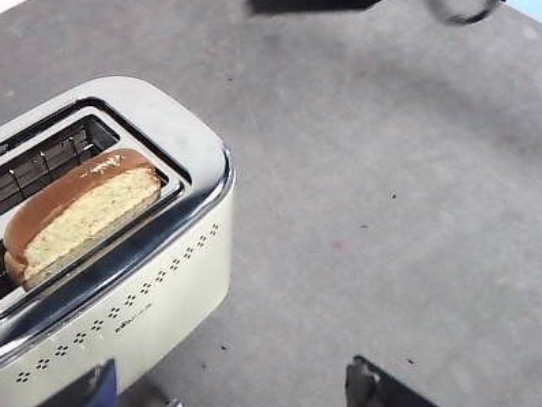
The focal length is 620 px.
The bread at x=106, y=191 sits 37 cm from the camera.
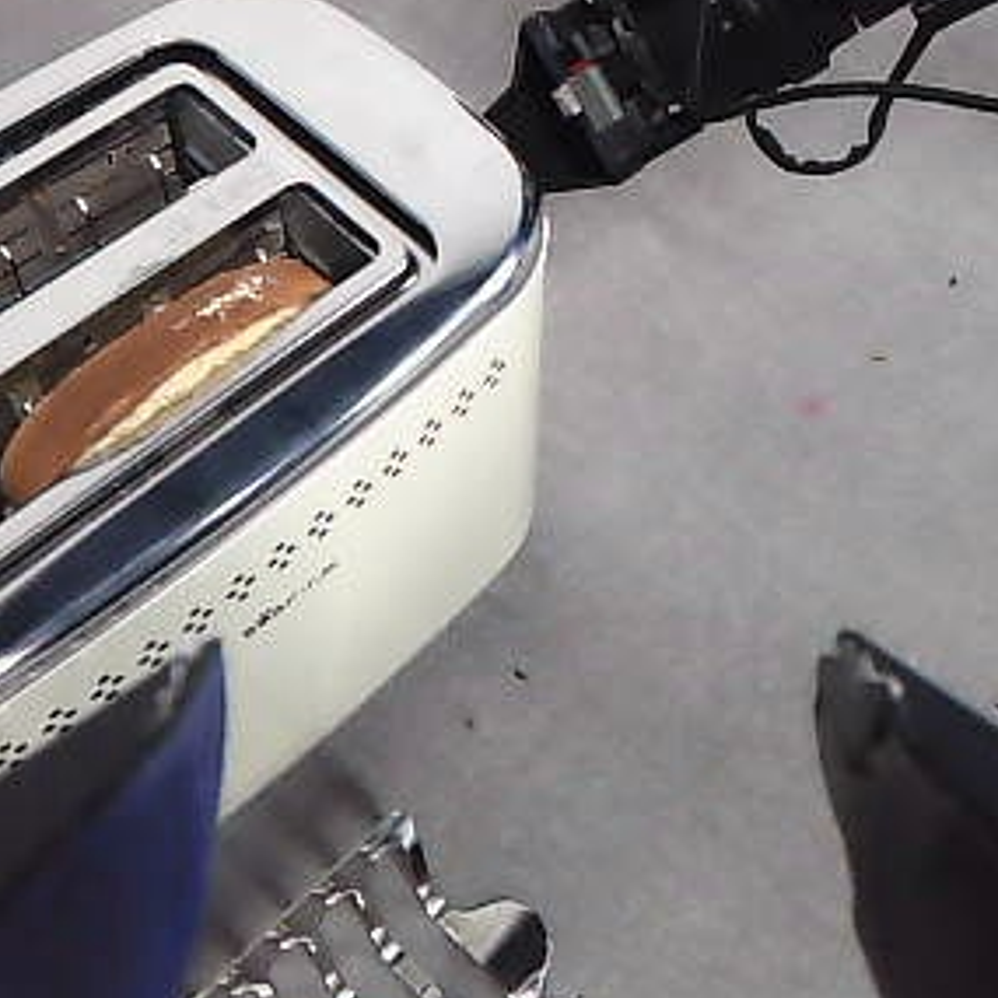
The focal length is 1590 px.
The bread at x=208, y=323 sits 42 cm from the camera.
